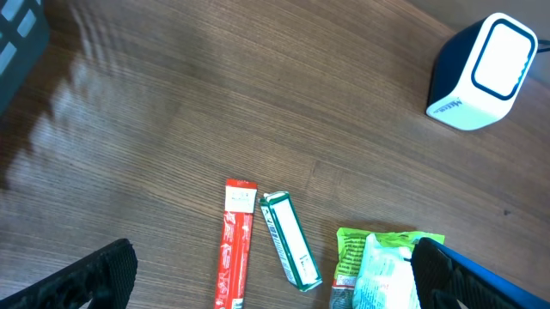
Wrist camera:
The green snack bag at x=352, y=237 sits 0.236 metres from the gripper's fingertips.
